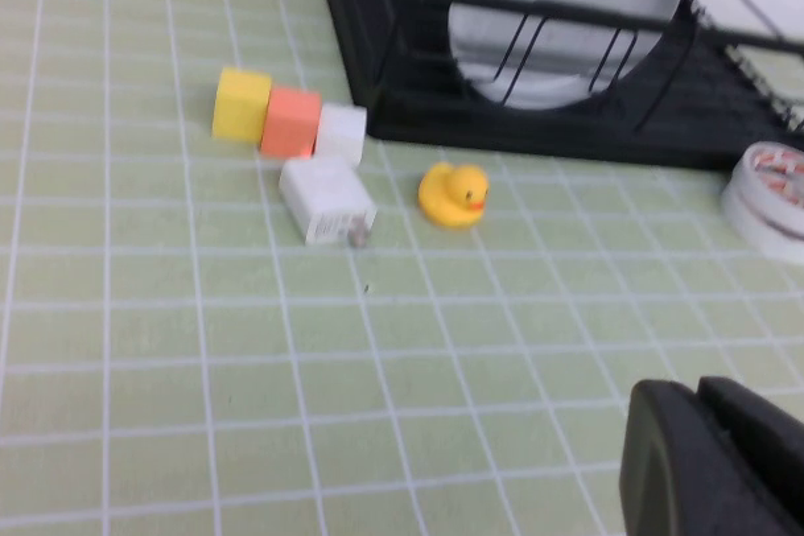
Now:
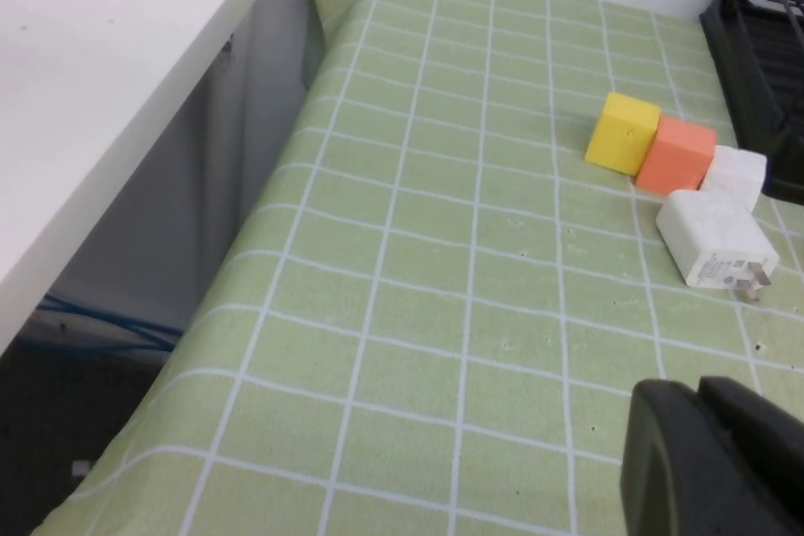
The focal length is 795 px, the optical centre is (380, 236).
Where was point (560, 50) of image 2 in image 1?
[181, 14]
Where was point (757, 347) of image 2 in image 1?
[366, 288]
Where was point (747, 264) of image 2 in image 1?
[352, 218]
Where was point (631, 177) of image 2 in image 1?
[257, 144]
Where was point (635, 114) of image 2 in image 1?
[248, 88]
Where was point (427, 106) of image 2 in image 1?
[45, 100]
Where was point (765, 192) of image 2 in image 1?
[373, 136]
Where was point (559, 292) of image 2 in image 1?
[194, 277]
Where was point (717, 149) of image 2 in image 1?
[323, 113]
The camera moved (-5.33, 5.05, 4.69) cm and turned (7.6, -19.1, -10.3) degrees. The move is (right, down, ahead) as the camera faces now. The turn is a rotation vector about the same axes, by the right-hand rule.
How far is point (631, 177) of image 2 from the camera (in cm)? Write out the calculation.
Same point in image 1: (257, 144)
Lens distortion: small
With the camera's turn undone = (257, 144) rotated by (-7.6, 19.1, 10.3) degrees = (532, 254)
Parallax in x = 532 - 631 = -99 px
Pixels from centre = 532 - 380 = 152 px
Depth = (focal length × move right - pixels from centre × move ahead) / parallax = (795 × (-5.33) - 152 × 4.69) / (-99) = (-4237.35 - 712.88) / (-99) = -4950.23 / (-99) = 50.0 cm
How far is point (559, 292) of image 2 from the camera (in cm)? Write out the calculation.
Same point in image 1: (194, 277)
Lens distortion: small
With the camera's turn undone = (194, 277) rotated by (-7.6, 19.1, 10.3) degrees = (447, 372)
Parallax in x = 447 - 559 = -112 px
Pixels from centre = 447 - 380 = 67 px
Depth = (focal length × move right - pixels from centre × move ahead) / parallax = (795 × (-5.33) - 67 × 4.69) / (-112) = (-4237.35 - 314.23) / (-112) = -4551.58 / (-112) = 40.6 cm
